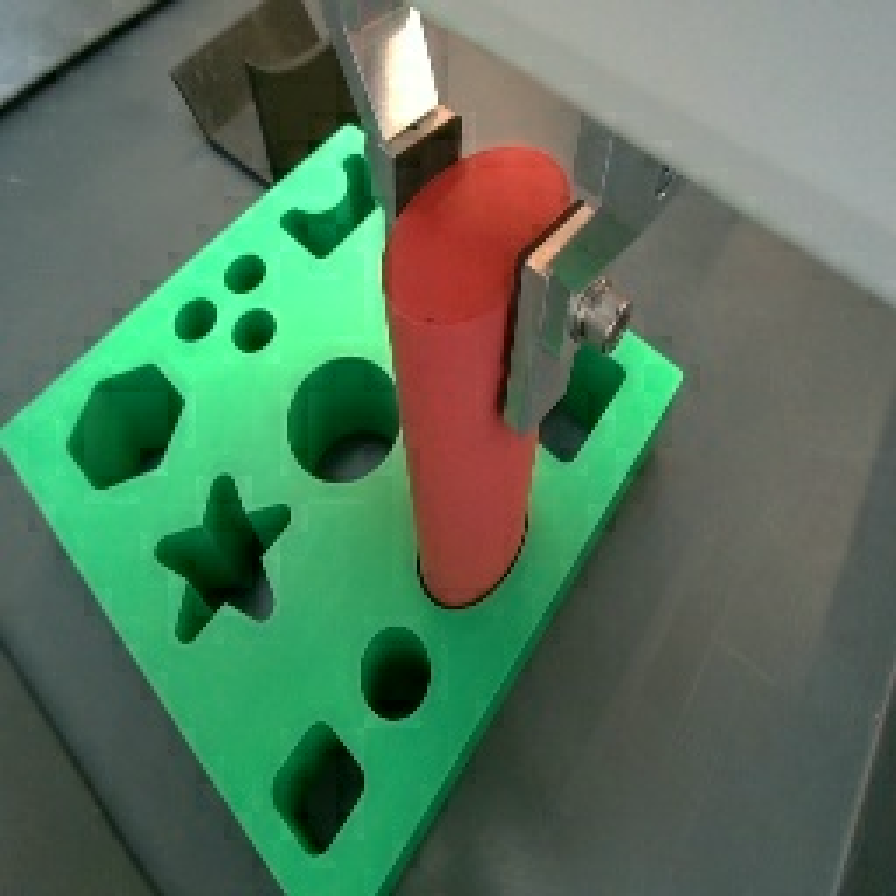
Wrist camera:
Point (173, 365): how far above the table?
About 49 millimetres.

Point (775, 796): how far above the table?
About 0 millimetres.

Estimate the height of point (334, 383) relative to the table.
About 36 millimetres.

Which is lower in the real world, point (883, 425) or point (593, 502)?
Point (883, 425).

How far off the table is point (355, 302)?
About 49 millimetres.

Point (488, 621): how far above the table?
About 49 millimetres.

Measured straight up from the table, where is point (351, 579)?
About 48 millimetres.

